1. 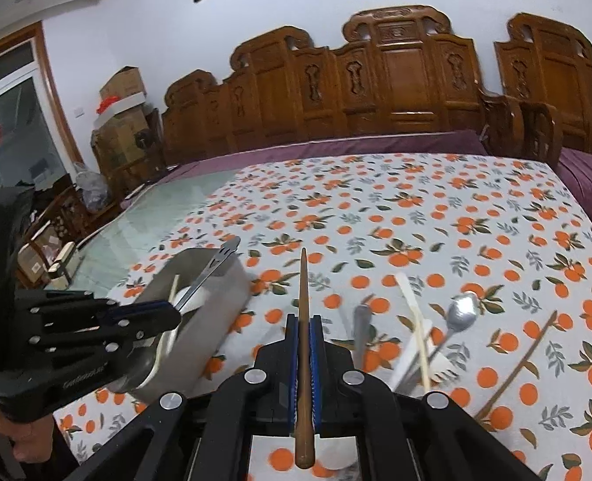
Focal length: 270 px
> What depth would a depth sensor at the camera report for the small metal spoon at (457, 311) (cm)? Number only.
21.2
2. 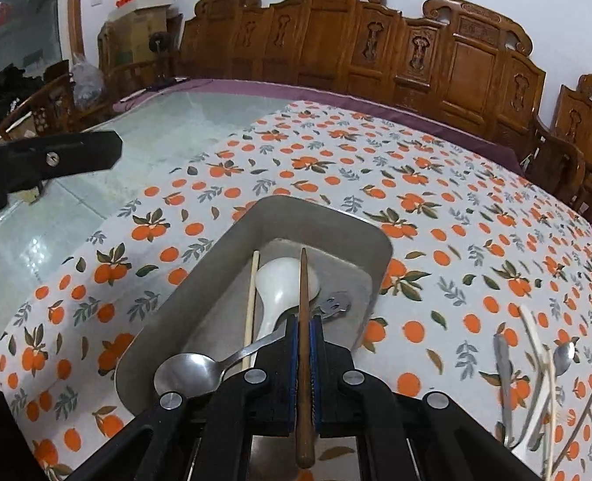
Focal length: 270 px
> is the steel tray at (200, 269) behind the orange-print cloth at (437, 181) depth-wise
no
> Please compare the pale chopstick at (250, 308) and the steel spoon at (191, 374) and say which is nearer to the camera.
steel spoon
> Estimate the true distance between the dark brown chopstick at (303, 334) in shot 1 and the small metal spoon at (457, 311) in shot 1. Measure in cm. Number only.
18.1
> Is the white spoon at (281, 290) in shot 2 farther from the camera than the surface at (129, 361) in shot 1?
yes
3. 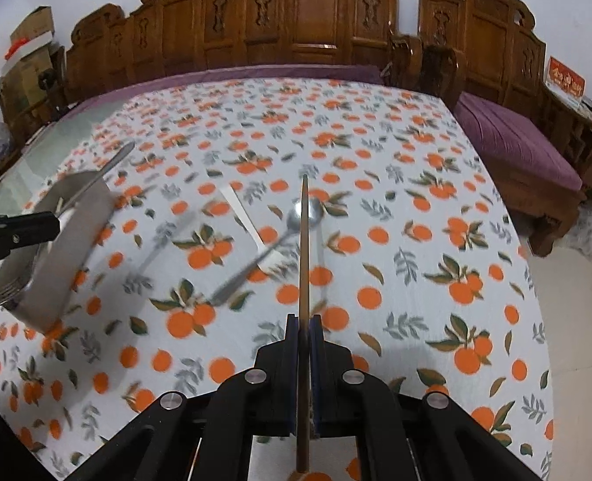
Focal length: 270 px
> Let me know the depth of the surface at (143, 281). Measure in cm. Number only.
23.0
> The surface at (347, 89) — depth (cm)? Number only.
52.2
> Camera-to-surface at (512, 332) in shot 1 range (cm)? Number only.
18.4
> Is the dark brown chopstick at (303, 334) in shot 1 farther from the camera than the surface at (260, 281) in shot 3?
no
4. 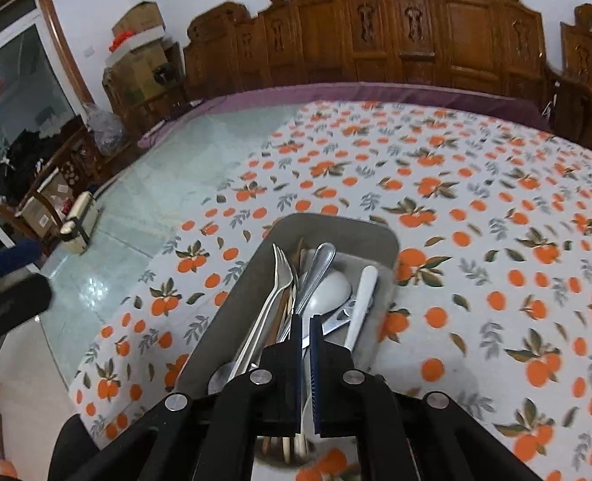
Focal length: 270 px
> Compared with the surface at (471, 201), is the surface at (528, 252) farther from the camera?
no
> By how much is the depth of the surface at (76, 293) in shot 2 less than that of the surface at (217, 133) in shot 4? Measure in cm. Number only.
46.9
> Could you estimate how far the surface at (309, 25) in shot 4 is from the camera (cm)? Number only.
103.1
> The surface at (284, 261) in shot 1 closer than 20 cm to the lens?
no
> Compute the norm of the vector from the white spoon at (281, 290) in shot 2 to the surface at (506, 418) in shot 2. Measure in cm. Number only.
22.9
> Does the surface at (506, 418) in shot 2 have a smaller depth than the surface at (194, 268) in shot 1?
yes
